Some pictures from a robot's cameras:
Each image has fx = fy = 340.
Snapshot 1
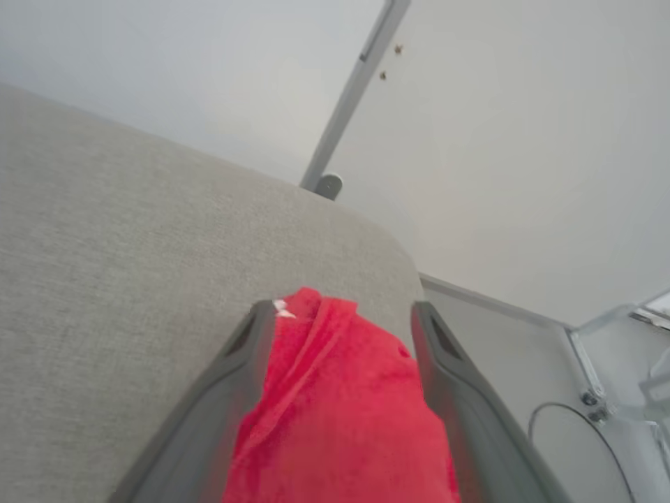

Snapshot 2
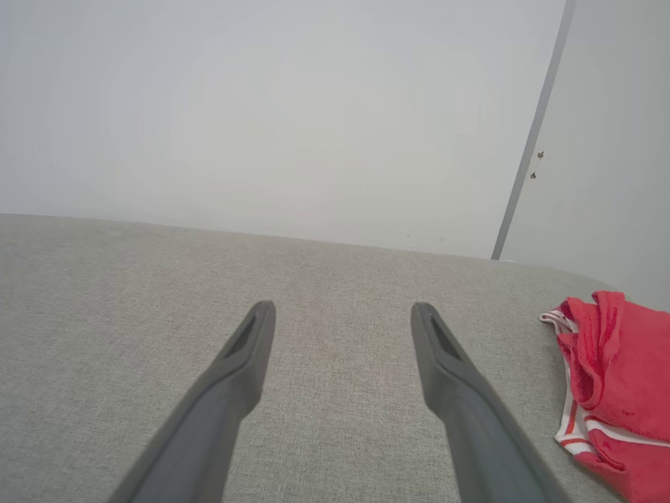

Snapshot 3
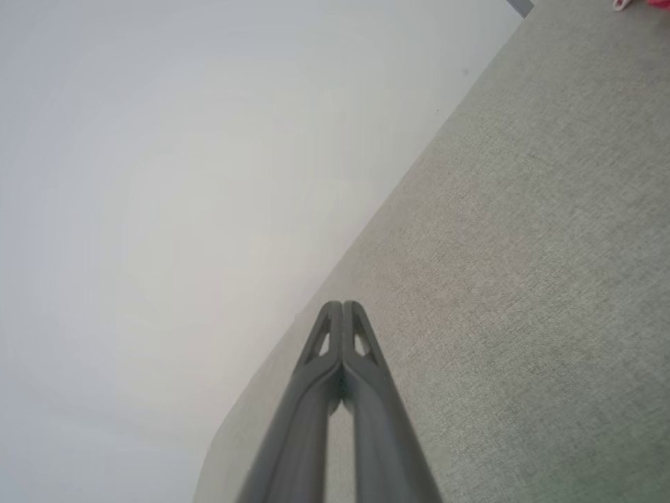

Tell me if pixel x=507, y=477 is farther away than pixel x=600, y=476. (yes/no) yes
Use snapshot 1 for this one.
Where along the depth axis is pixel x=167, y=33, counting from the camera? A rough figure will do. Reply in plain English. Roughly 41 cm from the viewpoint.
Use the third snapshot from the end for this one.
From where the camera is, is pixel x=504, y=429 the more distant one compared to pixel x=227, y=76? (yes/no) no
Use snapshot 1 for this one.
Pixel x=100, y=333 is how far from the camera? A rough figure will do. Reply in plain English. Estimated at 20 cm.
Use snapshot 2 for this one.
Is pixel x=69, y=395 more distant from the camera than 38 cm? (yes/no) no
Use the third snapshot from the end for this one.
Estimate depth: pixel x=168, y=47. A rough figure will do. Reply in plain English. It's roughly 42 cm from the lens.
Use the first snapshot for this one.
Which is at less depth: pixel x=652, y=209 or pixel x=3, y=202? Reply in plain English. Pixel x=3, y=202 is the nearer one.
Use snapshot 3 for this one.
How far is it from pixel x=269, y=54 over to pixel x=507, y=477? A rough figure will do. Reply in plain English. Estimated: 54 cm.
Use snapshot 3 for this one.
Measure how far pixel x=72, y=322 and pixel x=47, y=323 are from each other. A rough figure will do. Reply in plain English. approx 5 cm
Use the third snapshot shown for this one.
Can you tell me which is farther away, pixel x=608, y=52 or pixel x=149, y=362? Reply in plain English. The farther one is pixel x=149, y=362.
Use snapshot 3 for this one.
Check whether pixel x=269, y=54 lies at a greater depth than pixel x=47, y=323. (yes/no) no
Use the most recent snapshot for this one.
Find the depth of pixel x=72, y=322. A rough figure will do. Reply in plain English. Pixel x=72, y=322 sits about 67 cm away.
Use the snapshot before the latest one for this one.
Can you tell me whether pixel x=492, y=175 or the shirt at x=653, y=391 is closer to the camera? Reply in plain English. The shirt at x=653, y=391 is in front.
